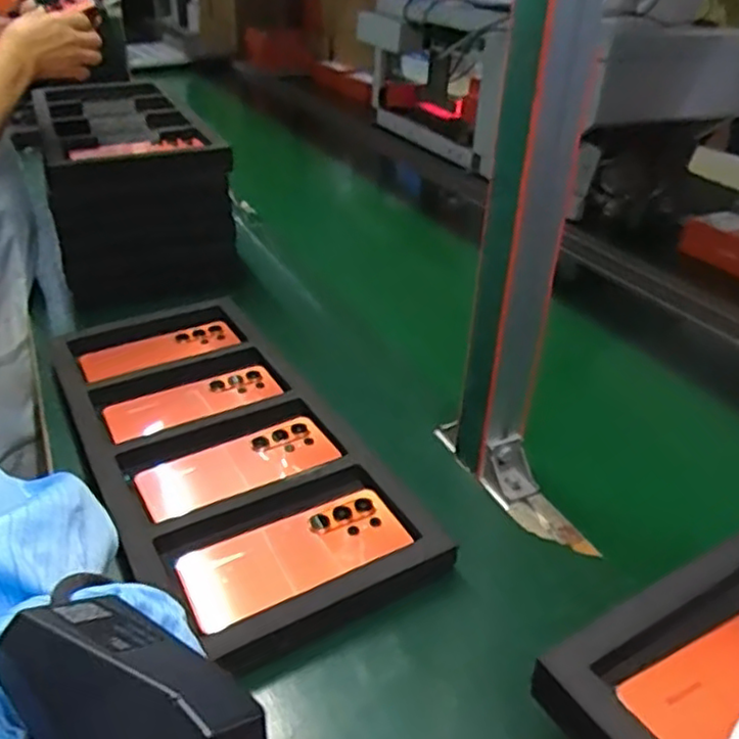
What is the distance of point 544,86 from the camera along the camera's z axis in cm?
44.9

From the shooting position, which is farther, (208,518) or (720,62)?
(720,62)

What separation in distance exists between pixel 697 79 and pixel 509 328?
903mm

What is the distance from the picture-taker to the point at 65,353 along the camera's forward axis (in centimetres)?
75.2

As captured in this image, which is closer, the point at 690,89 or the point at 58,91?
the point at 58,91

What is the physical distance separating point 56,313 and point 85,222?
6.43 inches

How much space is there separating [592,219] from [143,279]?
2.760ft

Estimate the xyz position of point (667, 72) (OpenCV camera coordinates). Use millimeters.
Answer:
(505, -503, 1153)

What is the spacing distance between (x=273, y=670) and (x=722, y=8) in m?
2.368

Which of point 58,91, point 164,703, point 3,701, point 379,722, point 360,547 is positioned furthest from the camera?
point 58,91

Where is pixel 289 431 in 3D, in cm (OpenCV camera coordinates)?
(-7.6, 5.9, 64.6)

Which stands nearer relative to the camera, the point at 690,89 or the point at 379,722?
the point at 379,722

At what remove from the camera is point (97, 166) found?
0.789 metres

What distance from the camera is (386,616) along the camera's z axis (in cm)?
50.5

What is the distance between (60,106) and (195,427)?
733 mm

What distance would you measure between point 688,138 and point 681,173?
6.1cm

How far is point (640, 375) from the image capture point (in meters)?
1.405

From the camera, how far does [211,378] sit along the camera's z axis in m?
0.720

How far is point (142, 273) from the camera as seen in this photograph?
84.8cm

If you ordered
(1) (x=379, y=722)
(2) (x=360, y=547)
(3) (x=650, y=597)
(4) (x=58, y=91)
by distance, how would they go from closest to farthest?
(3) (x=650, y=597)
(1) (x=379, y=722)
(2) (x=360, y=547)
(4) (x=58, y=91)

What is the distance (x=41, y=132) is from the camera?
144.7 cm

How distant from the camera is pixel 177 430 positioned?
0.631m

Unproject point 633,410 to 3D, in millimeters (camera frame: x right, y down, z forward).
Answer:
(555, 86, 1433)
